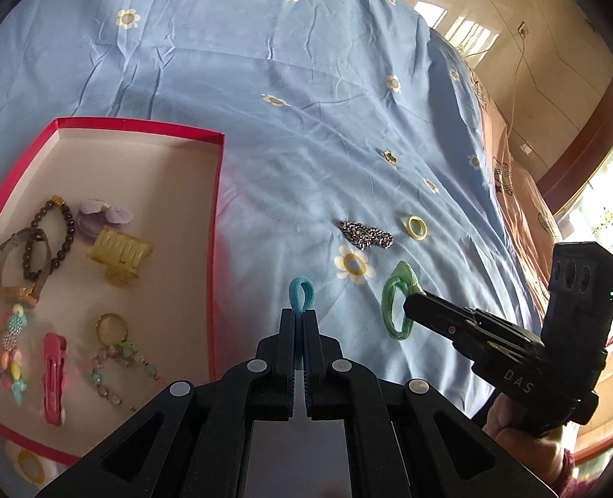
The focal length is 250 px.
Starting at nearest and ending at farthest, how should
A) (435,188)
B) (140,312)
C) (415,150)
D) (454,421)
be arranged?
(454,421), (140,312), (435,188), (415,150)

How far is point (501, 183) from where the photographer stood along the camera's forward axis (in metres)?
0.821

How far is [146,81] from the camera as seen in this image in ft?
0.875

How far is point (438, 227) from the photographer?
0.343m

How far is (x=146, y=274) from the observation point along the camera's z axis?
147 millimetres

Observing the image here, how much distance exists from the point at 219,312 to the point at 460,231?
0.396 m

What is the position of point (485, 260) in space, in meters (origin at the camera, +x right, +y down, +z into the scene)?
(0.325, 0.019, 0.368)

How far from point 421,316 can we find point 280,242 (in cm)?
12.9

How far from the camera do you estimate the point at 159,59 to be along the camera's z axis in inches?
10.71

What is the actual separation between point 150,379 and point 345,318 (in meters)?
0.147

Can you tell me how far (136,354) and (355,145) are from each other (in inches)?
16.13

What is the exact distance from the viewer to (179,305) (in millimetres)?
147

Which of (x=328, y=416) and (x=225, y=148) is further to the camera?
(x=225, y=148)

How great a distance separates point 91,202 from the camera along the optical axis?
0.442 ft

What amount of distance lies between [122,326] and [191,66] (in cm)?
41.3

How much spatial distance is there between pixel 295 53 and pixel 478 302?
1.779 feet

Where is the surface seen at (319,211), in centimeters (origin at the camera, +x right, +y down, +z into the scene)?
(1.3, -3.9, 26.0)

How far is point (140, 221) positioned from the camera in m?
0.165

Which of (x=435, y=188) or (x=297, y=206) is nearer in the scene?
(x=297, y=206)

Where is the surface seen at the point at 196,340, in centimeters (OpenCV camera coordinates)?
(-6.9, 5.7, 13.8)

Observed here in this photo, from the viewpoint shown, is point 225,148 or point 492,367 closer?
point 492,367

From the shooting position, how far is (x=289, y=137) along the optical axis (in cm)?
29.3

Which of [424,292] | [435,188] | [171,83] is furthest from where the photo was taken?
[435,188]
